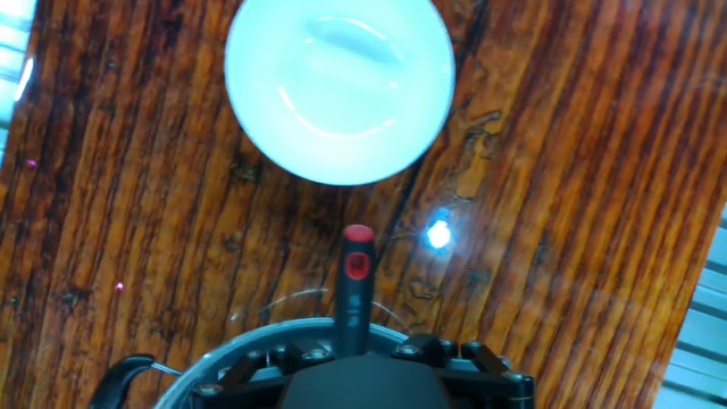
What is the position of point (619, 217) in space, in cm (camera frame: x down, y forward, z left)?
(0.5, 46.6, -22.8)

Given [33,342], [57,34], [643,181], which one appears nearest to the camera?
[57,34]

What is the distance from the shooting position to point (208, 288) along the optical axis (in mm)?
438

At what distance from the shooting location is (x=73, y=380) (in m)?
0.437

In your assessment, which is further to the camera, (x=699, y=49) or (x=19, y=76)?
(x=699, y=49)

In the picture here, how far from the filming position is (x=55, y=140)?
1.344 feet

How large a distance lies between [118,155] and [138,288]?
0.111 metres

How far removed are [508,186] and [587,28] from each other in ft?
0.489

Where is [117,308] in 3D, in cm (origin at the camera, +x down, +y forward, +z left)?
(8.1, 43.3, 21.1)

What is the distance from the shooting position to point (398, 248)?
1.474 feet

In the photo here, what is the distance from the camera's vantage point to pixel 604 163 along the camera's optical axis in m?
0.458

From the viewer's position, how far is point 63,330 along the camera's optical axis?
1.413 ft

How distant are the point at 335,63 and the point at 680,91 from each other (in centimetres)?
30.7

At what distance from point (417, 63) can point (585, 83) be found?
161 mm

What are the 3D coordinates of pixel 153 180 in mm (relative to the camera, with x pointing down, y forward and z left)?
(-26, 422, 176)

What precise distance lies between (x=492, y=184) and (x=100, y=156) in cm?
32.7

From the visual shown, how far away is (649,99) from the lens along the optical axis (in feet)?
1.489

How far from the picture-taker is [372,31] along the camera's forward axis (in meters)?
0.400

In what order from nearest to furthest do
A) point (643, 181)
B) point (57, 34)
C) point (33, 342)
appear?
1. point (57, 34)
2. point (33, 342)
3. point (643, 181)

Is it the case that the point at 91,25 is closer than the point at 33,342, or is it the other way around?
the point at 91,25

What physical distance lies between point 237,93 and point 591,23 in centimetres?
30.3

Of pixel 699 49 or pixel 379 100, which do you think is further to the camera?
pixel 699 49

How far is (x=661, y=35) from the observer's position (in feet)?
1.468
